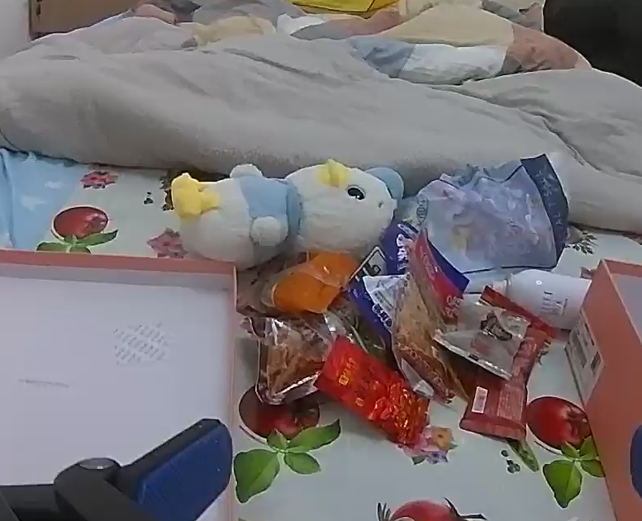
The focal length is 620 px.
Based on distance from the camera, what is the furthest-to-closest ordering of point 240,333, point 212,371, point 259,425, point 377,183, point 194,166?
point 194,166, point 377,183, point 240,333, point 212,371, point 259,425

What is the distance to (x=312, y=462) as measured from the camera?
0.47 meters

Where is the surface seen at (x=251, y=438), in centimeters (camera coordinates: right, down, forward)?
(-5.9, 14.2, 48.8)

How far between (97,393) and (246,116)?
0.45 metres

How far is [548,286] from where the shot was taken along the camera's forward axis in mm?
625

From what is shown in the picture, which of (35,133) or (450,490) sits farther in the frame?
(35,133)

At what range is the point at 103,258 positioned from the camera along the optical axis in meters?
0.61

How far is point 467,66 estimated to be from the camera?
1154 mm

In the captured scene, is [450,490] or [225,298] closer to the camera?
[450,490]

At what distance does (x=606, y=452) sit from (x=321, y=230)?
0.35m

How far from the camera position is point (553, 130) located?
0.99m

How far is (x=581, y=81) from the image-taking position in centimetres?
103.4

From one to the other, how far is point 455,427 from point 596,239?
0.43 m

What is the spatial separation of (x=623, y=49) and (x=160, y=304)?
119.4 cm

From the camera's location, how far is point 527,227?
0.68m

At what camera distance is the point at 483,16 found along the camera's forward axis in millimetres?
1271

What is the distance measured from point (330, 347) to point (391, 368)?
0.06 meters

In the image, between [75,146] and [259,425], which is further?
[75,146]

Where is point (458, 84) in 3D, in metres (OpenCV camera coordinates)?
(0.264, -0.352, 1.174)

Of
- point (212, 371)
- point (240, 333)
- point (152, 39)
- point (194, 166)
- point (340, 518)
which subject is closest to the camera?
point (340, 518)

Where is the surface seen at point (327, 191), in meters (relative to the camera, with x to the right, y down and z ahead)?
(0.006, -0.072, 0.646)

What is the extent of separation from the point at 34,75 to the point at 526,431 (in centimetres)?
79.7

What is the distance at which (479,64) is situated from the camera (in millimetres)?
1153
